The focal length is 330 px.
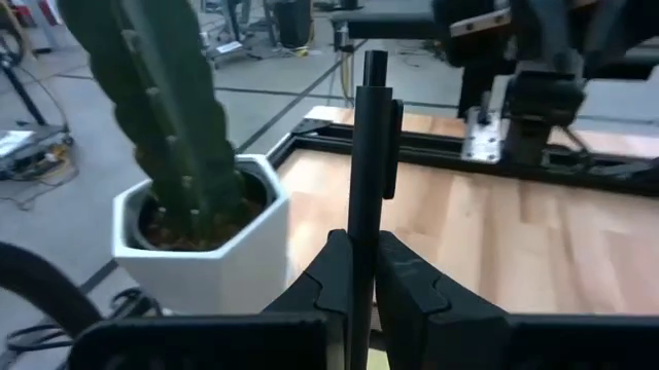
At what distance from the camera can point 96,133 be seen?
249.2 cm

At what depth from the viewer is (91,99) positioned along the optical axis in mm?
3084

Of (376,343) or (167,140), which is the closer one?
(167,140)

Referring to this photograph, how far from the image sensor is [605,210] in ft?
1.360

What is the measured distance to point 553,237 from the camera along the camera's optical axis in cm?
38.5

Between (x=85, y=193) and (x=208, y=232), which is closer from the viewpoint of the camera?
(x=208, y=232)

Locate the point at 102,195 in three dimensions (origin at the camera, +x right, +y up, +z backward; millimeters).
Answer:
(-1279, -43, -1838)

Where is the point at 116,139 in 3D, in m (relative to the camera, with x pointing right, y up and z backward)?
(-1.559, 0.354, -2.393)

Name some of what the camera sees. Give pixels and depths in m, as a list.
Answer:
- thin dark pen (367, 176): 0.095 m

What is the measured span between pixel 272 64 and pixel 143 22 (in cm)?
377.2

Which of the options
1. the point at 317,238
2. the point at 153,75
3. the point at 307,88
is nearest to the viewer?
the point at 153,75

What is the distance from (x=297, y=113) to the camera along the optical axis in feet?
8.525

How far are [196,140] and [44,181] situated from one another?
2.426m

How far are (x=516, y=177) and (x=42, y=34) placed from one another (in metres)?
5.505

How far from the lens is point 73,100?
10.114ft

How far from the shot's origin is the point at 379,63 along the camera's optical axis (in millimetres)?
91

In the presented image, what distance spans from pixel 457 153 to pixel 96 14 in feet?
1.522

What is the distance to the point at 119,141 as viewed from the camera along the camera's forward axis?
2359 millimetres
